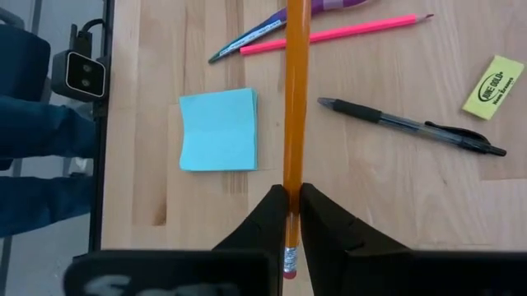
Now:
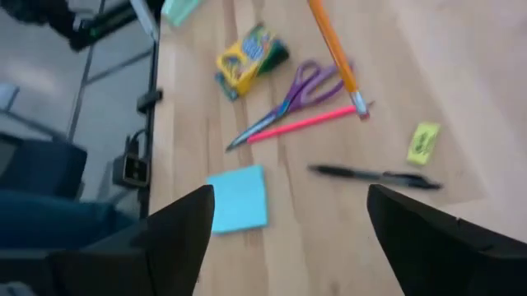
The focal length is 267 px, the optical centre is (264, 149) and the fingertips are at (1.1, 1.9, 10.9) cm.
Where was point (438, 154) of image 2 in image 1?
[511, 107]
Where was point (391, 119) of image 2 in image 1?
[454, 44]
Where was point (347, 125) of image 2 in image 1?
[386, 44]
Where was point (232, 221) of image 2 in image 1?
[207, 161]
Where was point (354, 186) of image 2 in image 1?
[379, 134]
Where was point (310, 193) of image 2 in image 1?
[315, 136]
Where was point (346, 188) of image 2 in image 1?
[366, 136]
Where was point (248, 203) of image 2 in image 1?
[232, 140]
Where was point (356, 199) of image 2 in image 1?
[377, 152]
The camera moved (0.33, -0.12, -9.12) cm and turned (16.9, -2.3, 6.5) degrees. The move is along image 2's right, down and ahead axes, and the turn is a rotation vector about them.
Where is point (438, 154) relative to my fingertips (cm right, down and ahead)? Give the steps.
In image 1: (511, 107)
Lens distortion: small
With the camera's turn undone = (511, 107) rotated by (-16.9, 2.3, -6.5) degrees = (525, 157)
Parallax in x = 525 - 438 = 87 px
Pixels from centre = 525 - 264 = 261 px
Depth = (focal length * move right - pixels from centre * move ahead) / parallax = (267 * 0.33 - 261 * (-9.12)) / 87 = (88.11 - (-2380.32)) / 87 = 2468.43 / 87 = 28.4 cm
Right of the camera ≈ 18.7 cm
Down from the camera ≈ 0.5 cm
Offset = (right, down, depth) - fingertips = (18.7, 0.5, 28.4) - (1.1, 1.9, 10.9) = (17.6, -1.4, 17.5) cm
Is that point where the fingertips would close? no
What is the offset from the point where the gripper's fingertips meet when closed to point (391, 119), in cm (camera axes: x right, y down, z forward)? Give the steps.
In image 1: (454, 44)
Lens distortion: small
With the camera's turn undone = (454, 44) rotated by (-16.9, 2.3, -6.5) degrees = (447, 106)
Parallax in x = 447 - 391 = 56 px
Pixels from centre = 447 - 264 = 183 px
Depth = (focal length * move right - pixels from centre * move ahead) / parallax = (267 * 0.33 - 183 * (-9.12)) / 56 = (88.11 - (-1668.96)) / 56 = 1757.07 / 56 = 31.4 cm
Right of the camera = (x - centre x) * depth / focal length = (391 - 264) * 31.4 / 267 = 14.9 cm
Down from the camera = (y - centre y) * depth / focal length = (119 - 149) * 31.4 / 267 = -3.5 cm
Offset = (right, down, depth) - fingertips = (14.9, -3.5, 31.4) - (1.1, 1.9, 10.9) = (13.8, -5.4, 20.5) cm
Is that point where the fingertips would close? no
